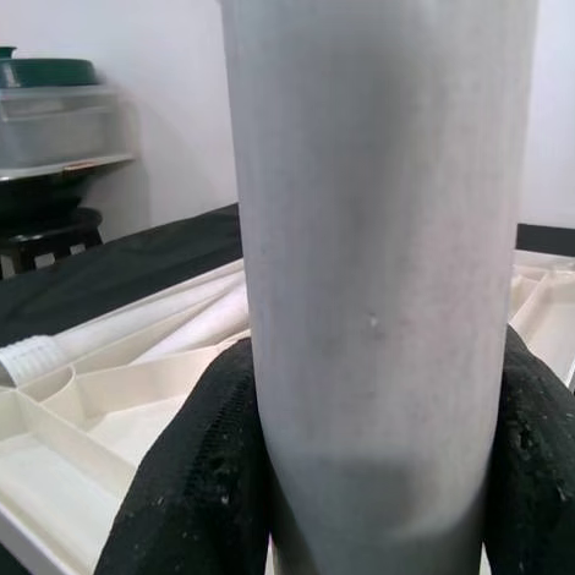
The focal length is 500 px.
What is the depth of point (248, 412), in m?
0.07
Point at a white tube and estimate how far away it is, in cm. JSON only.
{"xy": [379, 110], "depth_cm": 5.2}
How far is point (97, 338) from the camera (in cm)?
34.2
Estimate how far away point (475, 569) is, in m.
0.07
